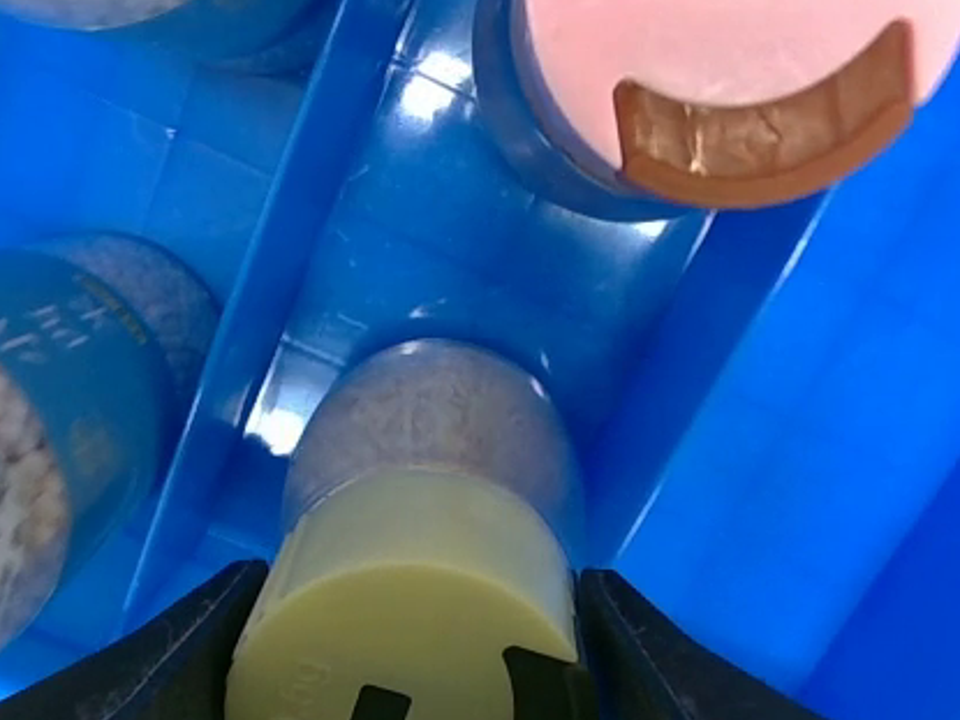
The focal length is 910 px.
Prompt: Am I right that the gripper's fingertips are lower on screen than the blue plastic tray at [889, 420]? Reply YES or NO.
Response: YES.

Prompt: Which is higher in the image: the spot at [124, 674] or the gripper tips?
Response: The gripper tips.

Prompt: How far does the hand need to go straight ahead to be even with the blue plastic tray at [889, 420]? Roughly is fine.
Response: About 7 centimeters.

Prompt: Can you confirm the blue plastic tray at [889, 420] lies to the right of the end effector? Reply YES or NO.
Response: YES.

